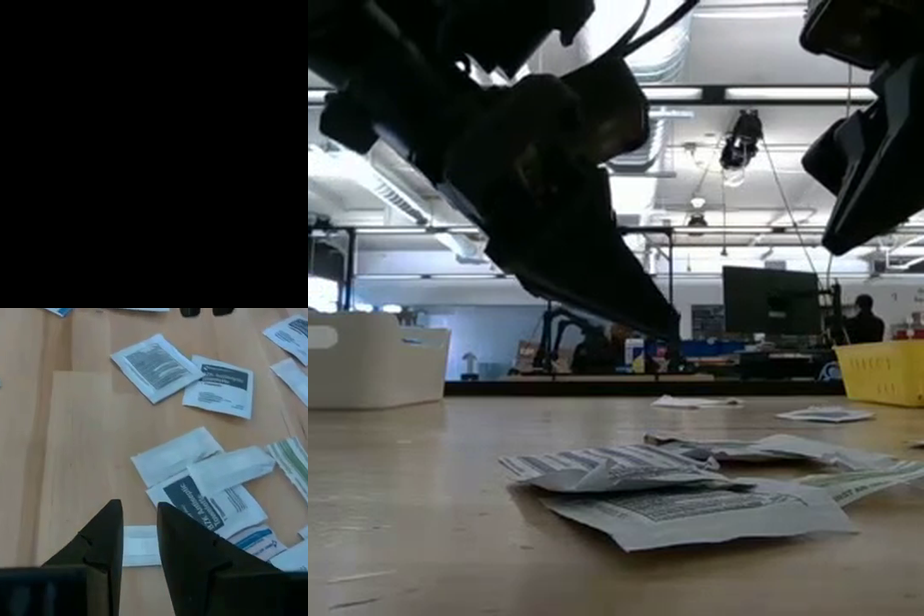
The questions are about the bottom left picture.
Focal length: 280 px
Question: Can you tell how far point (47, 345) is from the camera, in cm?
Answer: 21.0 cm

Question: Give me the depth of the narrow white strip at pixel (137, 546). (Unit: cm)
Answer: 15.2 cm

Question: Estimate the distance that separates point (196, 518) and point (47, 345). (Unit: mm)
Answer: 172 mm

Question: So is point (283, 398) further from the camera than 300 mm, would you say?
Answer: no

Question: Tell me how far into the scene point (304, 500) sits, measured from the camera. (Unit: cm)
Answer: 18.7 cm

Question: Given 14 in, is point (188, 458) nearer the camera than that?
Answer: yes

